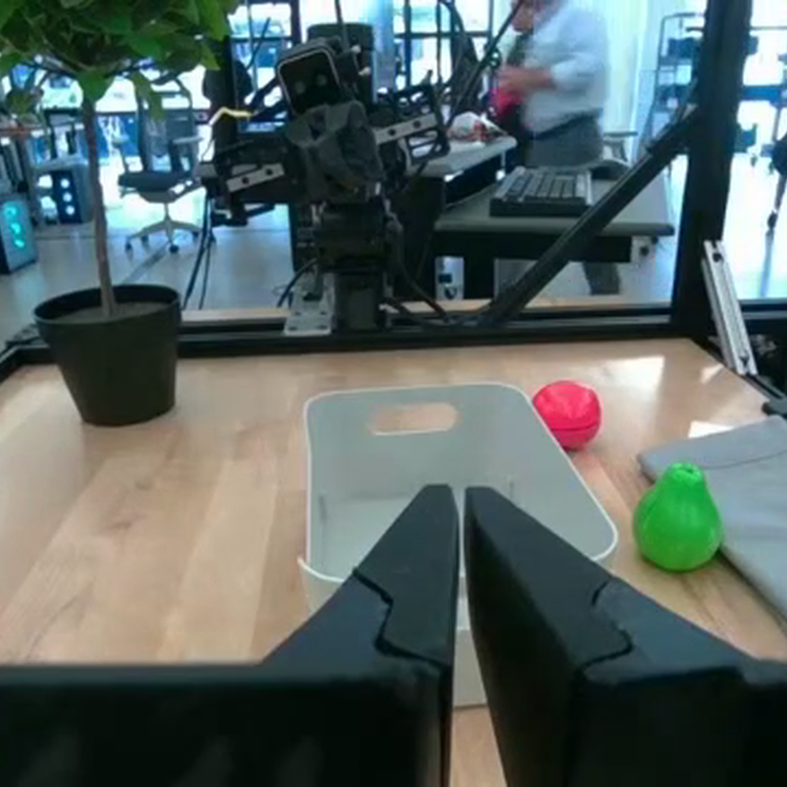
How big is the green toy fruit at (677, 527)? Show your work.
Physical span: about 5.1 cm
Endpoints: (658, 481), (694, 568)
Span in pixels = sqrt((694 - 658)^2 + (568 - 481)^2) = 94 px
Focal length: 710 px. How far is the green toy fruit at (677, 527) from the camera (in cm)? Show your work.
Distance from the camera = focal length * physical span / span in pixels = 710 * 5.1 / 94 = 38.5 cm
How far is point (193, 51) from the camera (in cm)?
51.2
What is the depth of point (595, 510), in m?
0.34
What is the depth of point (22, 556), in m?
0.43
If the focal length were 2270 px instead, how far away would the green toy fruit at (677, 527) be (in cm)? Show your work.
Distance from the camera = focal length * physical span / span in pixels = 2270 * 5.1 / 94 = 123.2 cm
